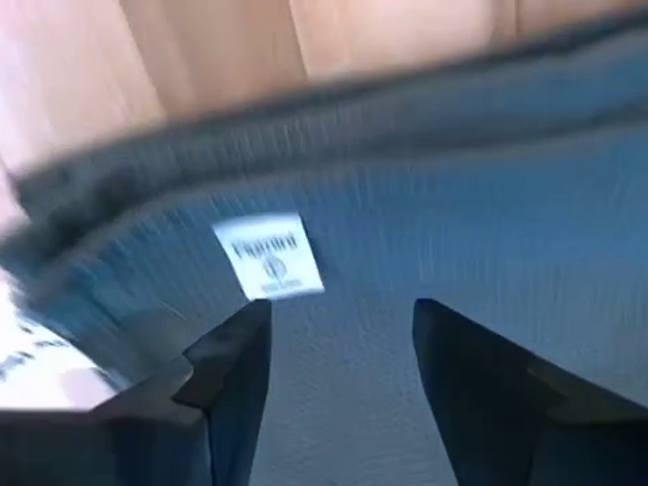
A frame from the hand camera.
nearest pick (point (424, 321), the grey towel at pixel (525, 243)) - Point (424, 321)
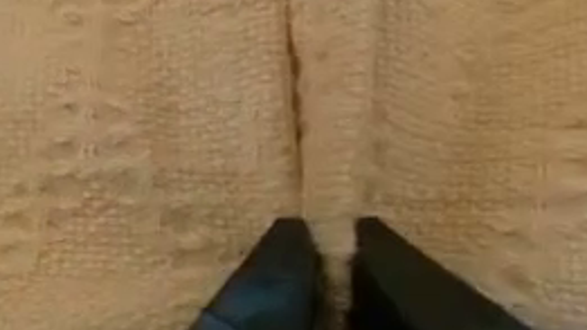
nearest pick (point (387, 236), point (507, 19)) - Point (387, 236)
